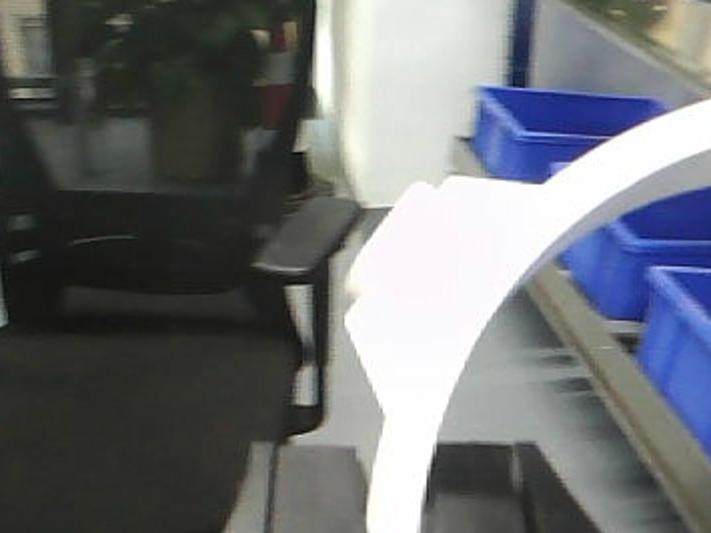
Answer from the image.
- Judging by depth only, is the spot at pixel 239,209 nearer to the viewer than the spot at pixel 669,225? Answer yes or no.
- Yes.
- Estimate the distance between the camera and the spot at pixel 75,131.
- Approx. 1.40m.
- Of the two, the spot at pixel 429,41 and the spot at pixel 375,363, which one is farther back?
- The spot at pixel 429,41.
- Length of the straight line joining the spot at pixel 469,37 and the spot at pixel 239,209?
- Approx. 0.97m.
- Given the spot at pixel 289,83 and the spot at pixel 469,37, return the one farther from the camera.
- The spot at pixel 469,37.
